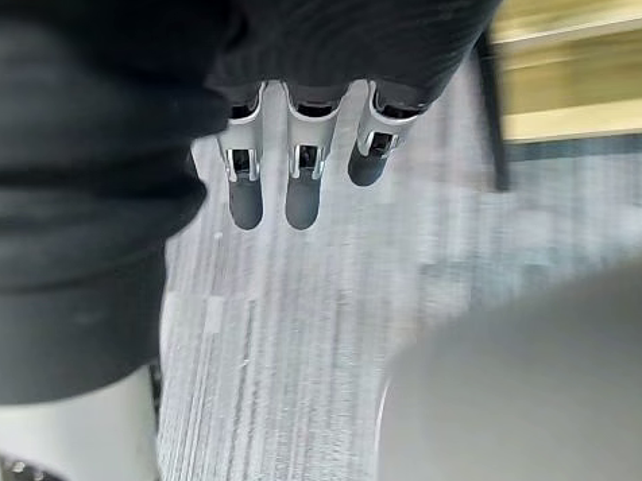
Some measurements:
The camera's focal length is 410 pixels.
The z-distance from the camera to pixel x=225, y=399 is 647 mm.
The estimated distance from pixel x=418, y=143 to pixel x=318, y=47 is 567 mm.
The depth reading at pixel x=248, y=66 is 79 mm.
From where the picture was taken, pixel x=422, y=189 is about 602 mm away.
